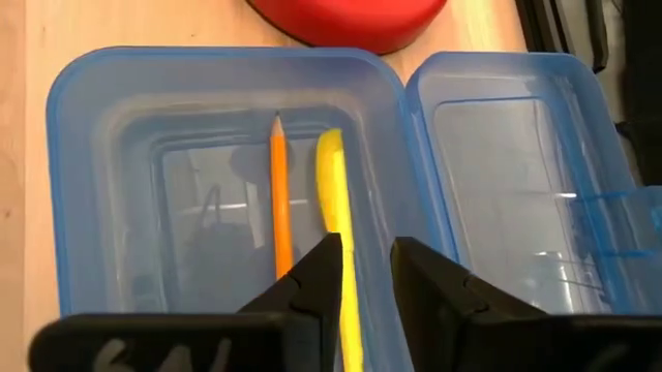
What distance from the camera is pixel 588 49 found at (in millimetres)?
247

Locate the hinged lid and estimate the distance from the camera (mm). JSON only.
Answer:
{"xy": [518, 186], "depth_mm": 212}

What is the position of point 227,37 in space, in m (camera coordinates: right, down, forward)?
(-0.055, -0.078, 0.172)

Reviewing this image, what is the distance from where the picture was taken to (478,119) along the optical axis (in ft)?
0.683

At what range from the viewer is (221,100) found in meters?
0.161

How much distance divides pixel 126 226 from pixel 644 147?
34.7 centimetres

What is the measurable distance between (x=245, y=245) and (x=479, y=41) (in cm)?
21.0

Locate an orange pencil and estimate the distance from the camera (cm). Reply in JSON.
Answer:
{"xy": [279, 196], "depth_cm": 16.0}

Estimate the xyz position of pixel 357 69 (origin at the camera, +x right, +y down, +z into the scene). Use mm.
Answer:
(12, -56, 159)

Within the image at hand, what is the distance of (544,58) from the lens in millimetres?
205

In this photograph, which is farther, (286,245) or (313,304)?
(286,245)

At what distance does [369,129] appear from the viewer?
0.181 m

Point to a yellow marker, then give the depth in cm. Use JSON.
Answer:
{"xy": [336, 207], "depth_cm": 16.4}

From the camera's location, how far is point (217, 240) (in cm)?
15.1

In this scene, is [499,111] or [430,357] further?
[499,111]

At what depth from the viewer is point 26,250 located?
0.129 meters

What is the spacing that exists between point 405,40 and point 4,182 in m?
0.203

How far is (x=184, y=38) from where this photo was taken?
165 mm

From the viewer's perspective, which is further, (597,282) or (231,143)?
(597,282)

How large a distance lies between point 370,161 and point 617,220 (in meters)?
0.160
